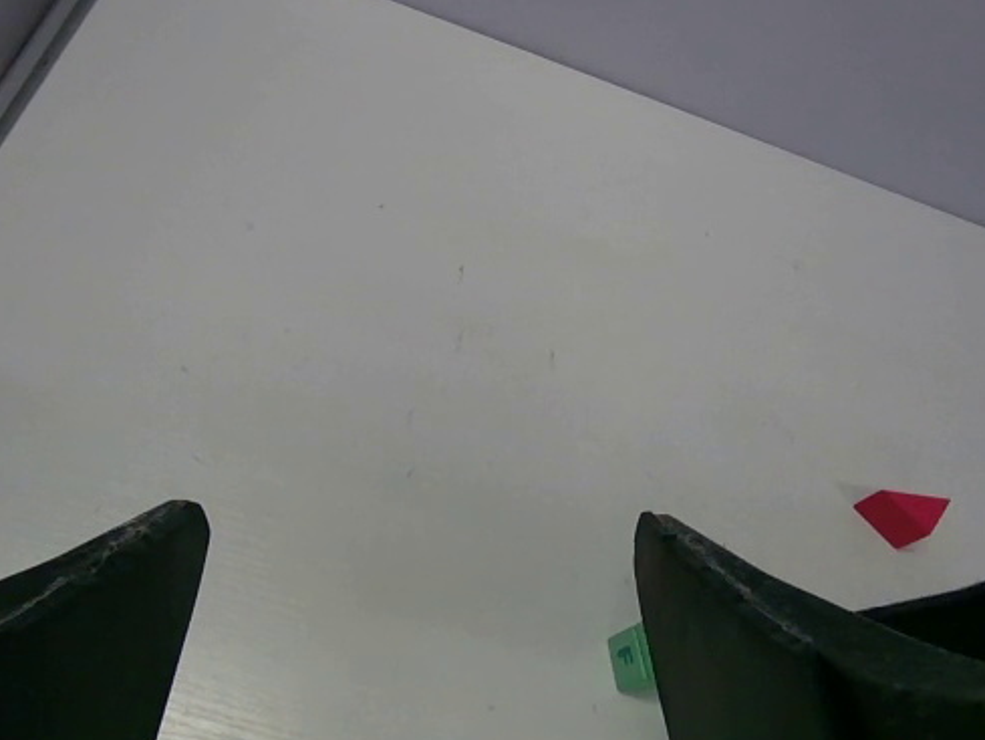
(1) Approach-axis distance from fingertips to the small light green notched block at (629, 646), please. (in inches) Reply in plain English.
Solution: In the pointing direction, the distance still to close between the jaws and the small light green notched block at (629, 646) is 4 inches.
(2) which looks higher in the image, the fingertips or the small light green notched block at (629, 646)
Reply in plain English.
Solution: The fingertips are higher in the image.
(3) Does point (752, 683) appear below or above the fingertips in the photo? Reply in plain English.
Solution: In the photo, point (752, 683) is below the fingertips.
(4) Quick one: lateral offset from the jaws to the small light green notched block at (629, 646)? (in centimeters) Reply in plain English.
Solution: I need to move sideways to line up with the small light green notched block at (629, 646), and the move is 10 centimeters to the right.
